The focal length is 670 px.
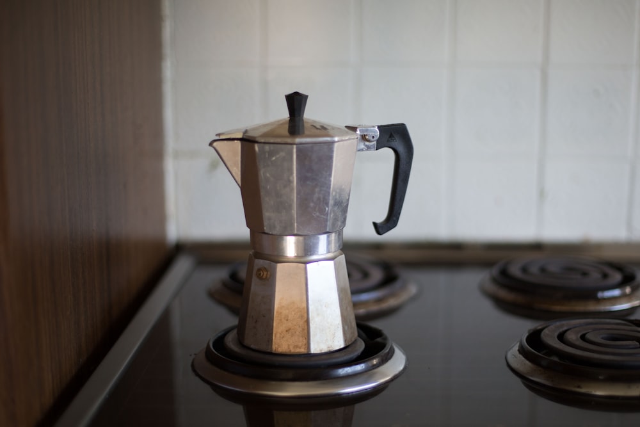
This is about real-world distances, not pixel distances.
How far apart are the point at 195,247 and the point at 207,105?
228mm

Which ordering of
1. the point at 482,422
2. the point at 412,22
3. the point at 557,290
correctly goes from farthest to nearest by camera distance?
the point at 412,22 → the point at 557,290 → the point at 482,422

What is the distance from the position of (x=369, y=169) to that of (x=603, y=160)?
366 mm

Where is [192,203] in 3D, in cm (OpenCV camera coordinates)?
(-20, -2, 107)

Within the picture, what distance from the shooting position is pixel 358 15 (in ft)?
3.30

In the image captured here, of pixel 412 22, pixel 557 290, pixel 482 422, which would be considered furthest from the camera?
pixel 412 22

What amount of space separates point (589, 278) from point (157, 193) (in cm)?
61

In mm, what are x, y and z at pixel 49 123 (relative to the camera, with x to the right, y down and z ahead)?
(-215, -71, 532)

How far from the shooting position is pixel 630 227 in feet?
3.51

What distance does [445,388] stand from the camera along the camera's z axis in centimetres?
61

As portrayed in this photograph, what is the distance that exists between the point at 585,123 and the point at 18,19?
0.84 meters

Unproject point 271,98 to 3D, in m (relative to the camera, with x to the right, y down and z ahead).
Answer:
(-0.07, -0.18, 1.03)

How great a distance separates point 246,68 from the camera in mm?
1025

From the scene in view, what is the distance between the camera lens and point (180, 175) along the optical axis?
1.06 meters

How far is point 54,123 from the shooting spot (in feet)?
1.78

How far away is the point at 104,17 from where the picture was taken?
2.31 feet

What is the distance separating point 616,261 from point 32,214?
2.89ft

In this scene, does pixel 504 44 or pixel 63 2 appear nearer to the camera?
pixel 63 2

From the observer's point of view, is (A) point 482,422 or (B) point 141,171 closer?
(A) point 482,422

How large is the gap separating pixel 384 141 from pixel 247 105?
433 millimetres

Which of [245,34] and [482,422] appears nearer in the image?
[482,422]

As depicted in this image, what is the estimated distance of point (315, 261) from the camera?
0.61 metres

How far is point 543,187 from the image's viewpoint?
41.7 inches
